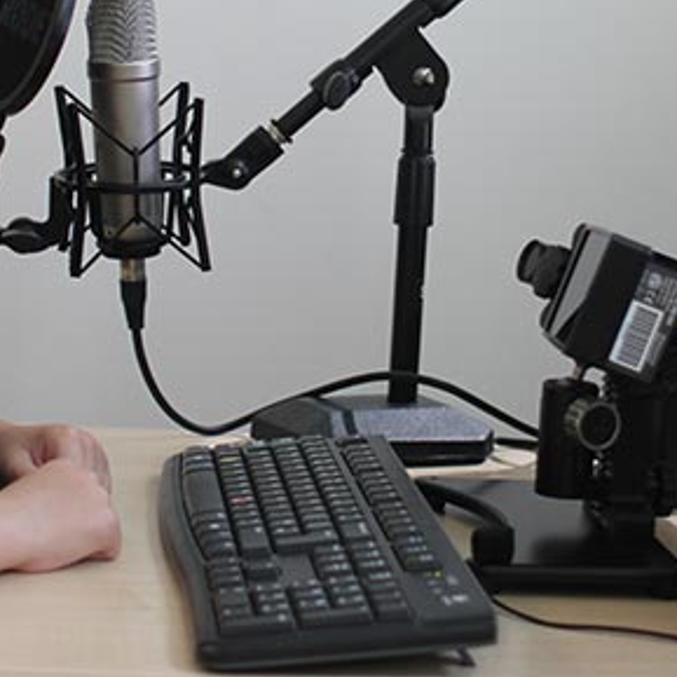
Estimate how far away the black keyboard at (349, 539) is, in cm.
101.7
